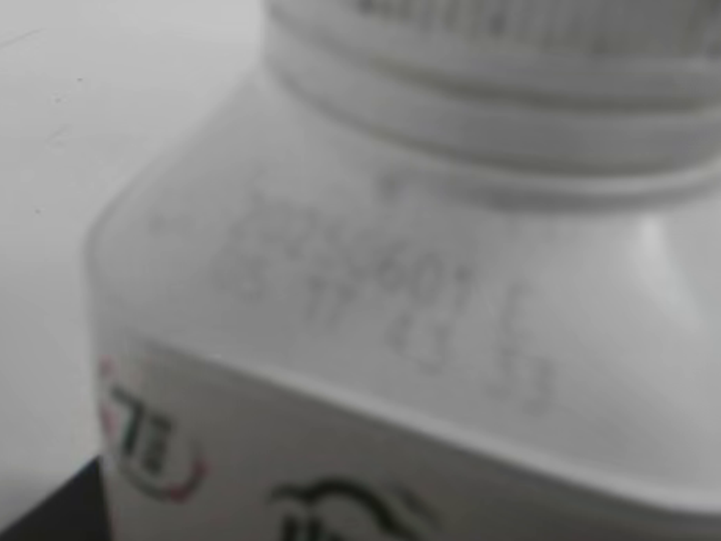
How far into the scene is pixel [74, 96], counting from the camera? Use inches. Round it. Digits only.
12

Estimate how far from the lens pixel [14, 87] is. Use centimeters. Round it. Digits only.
32

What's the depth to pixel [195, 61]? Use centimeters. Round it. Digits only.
34

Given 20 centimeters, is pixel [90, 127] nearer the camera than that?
no

